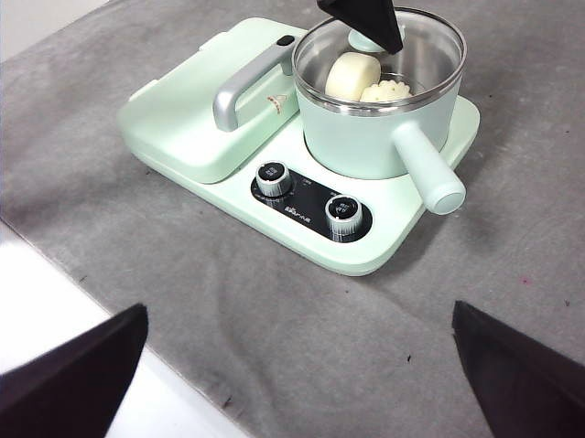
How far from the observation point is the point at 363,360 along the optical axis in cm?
35.8

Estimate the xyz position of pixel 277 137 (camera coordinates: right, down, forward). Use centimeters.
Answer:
(-1.6, -9.2, 46.4)

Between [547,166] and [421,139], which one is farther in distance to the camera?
[547,166]

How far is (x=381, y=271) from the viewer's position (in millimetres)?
408

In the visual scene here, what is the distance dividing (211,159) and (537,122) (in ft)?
1.278

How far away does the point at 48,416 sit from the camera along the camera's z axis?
0.272 feet

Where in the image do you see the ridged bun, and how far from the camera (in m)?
(388, 90), 0.399 m

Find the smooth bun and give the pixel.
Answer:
(352,74)

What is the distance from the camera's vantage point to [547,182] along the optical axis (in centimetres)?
44.3

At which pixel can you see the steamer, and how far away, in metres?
(374, 136), 0.359 metres

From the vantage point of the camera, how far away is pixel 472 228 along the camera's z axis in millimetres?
422

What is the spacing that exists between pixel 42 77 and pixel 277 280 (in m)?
0.608

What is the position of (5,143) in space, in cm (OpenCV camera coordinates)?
(-43.1, -11.4, 62.7)

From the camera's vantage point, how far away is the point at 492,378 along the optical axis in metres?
0.099

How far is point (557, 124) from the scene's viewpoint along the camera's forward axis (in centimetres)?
49.0

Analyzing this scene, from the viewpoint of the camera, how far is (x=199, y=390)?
36.4cm

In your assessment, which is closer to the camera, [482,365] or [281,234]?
[482,365]

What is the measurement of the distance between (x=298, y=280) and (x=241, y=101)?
19.6cm

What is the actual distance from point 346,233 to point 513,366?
27.9 cm

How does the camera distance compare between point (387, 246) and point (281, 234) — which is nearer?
point (387, 246)
